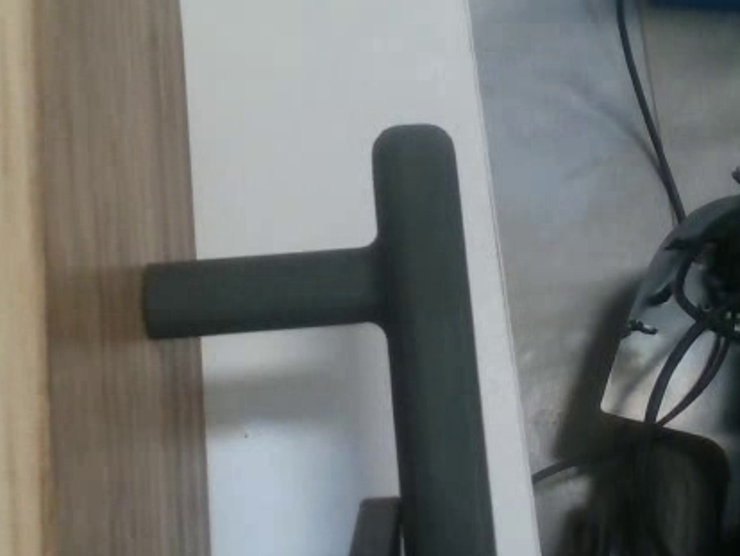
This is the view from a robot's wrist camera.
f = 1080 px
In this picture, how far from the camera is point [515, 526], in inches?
9.5 inches
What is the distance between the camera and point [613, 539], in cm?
65.4 centimetres
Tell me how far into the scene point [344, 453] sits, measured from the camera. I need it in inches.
9.7 inches
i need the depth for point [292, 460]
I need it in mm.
248 millimetres
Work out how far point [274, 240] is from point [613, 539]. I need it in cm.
46.2 centimetres
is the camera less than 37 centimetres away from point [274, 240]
yes
